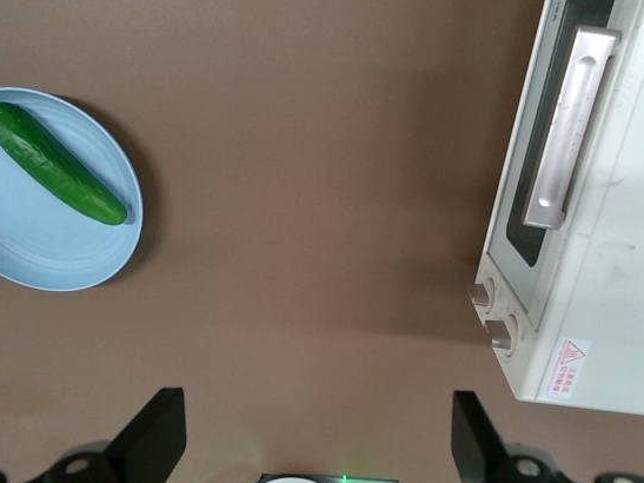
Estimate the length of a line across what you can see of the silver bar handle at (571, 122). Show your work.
Real span ~ 13.2 cm
Opposite edges: (540, 226), (599, 29)
Span in the image = sqrt((599 - 540)**2 + (226 - 29)**2) = 206 px
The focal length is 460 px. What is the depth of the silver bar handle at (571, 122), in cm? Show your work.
Distance = focal length * real span / span in the image = 460 * 13.2 / 206 = 29.5 cm
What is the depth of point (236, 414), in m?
0.622
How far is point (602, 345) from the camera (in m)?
0.340
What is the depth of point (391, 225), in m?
0.526
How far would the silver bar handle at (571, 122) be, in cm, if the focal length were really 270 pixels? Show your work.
Distance = focal length * real span / span in the image = 270 * 13.2 / 206 = 17.3 cm
